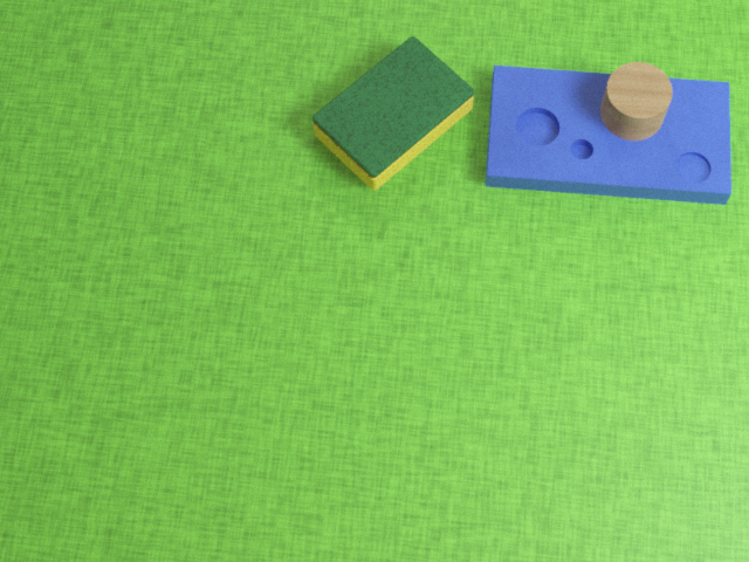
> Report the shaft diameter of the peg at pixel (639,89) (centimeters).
4
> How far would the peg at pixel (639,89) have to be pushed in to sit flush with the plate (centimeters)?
3
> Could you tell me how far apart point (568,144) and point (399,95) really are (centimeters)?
11
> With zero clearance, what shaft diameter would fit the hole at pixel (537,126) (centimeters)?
3
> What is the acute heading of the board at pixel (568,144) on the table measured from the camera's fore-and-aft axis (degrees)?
82
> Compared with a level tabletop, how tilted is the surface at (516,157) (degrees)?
0
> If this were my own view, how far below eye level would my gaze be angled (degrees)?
67
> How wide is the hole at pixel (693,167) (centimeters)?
2
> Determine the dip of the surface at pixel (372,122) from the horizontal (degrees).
0
